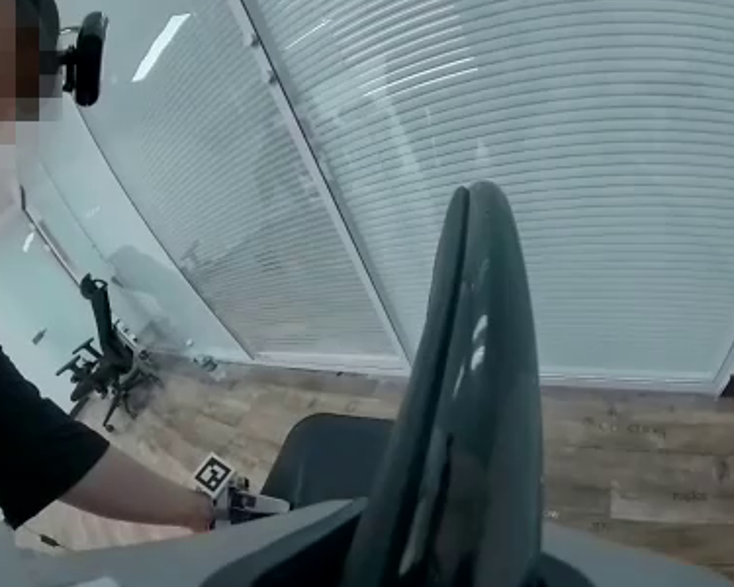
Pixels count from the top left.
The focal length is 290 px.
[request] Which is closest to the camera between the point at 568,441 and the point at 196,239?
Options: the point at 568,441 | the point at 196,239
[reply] the point at 568,441
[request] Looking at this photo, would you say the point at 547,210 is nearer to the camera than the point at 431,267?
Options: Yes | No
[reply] Yes
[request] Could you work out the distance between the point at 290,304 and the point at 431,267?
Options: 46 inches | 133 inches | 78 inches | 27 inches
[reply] 27 inches
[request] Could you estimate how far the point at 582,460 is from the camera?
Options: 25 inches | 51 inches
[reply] 25 inches
